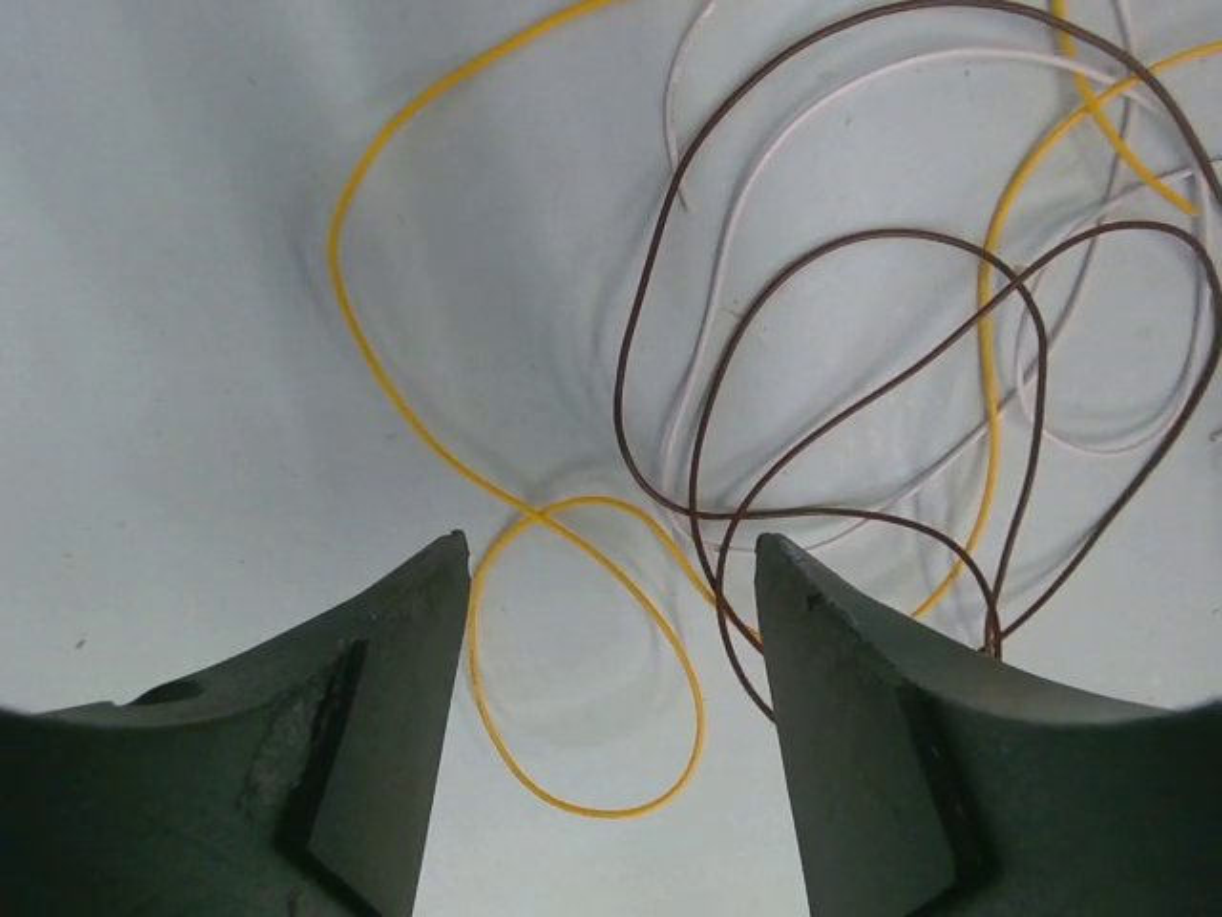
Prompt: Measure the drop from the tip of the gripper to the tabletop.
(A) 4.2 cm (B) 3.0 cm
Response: (A) 4.2 cm

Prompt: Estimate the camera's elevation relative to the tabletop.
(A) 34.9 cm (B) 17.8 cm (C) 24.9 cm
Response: (B) 17.8 cm

